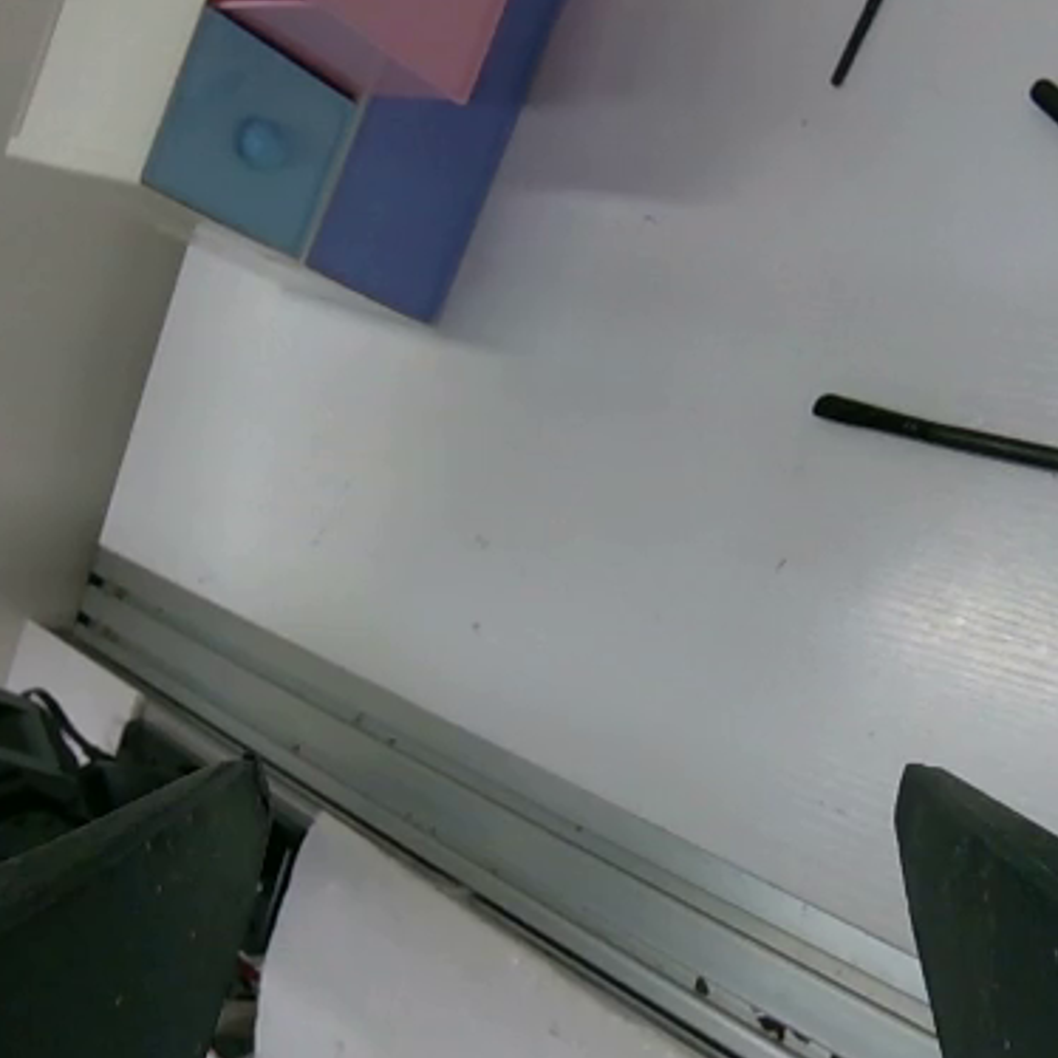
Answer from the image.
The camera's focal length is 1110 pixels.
1. Is the blue drawer at pixel column 250, row 137 too wide for fingers limited to a 200 mm opening?
1) No
2) Yes
1
2. To get the blue drawer at pixel column 250, row 137 to the horizontal middle of the wrist-camera image, which way does it need to be moved sideways?
1) right
2) left
1
